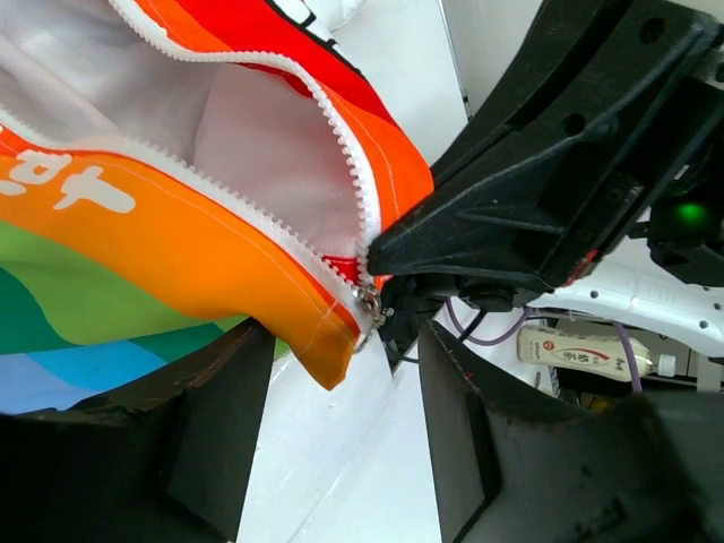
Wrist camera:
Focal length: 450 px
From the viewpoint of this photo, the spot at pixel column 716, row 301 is 40.2 cm away.
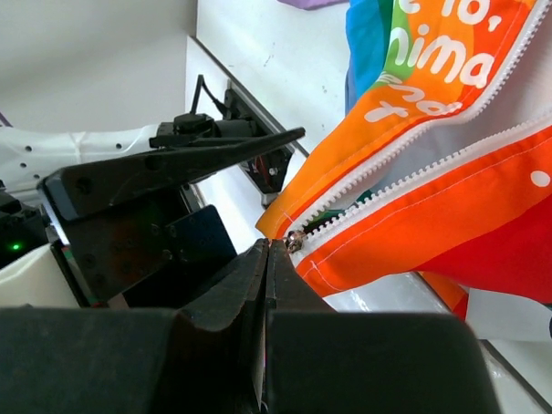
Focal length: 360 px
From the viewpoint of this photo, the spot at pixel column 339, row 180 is 17.4 cm away.
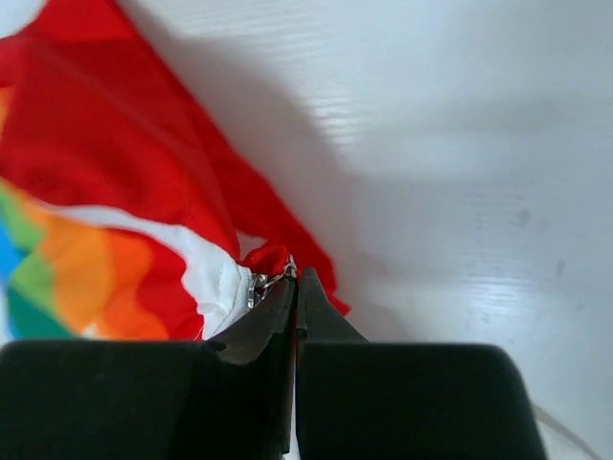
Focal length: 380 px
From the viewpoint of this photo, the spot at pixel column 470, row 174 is 20.8 cm away.
